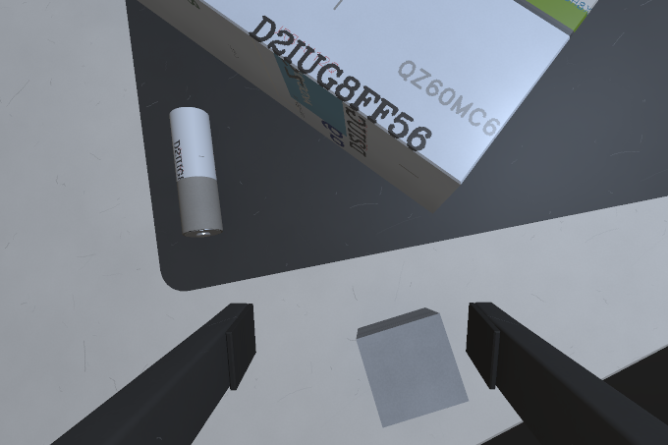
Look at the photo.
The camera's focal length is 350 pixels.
From the tips of the fingers, how far is it to the cube @ <410, 366>, in cm? Format: JSON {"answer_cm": 3.2}
how far ahead along the gripper direction is the point at <105, 136>
(Unit: cm) Format: JSON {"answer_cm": 9.2}
How far the fingers are from the battery @ <195, 172>, in cm? Format: JSON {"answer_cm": 12.3}
Q: how far are the fingertips from the point at <667, 71>, in cm? Format: JSON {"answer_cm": 23.7}
distance gripper fingertips→the point at <327, 343>, in cm? Format: JSON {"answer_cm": 6.0}
Does the point at <105, 136> lie left or right of the jaws? Format: JSON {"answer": "left"}
